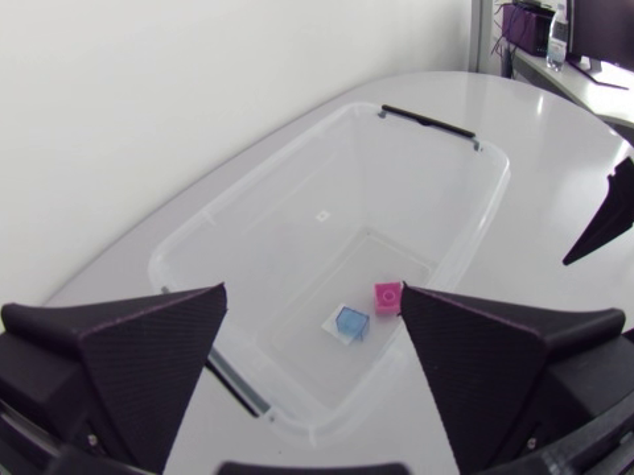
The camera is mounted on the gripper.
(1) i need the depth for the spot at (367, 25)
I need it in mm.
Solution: About 652 mm.
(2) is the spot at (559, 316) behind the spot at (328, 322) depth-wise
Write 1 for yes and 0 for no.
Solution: 0
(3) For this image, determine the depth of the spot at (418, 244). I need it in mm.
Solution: About 387 mm.
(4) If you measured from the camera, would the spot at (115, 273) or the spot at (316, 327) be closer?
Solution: The spot at (316, 327).
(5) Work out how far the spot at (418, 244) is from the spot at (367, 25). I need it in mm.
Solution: About 636 mm.
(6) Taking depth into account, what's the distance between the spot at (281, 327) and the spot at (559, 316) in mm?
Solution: About 326 mm.
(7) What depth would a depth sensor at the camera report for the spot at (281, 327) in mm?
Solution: About 347 mm.
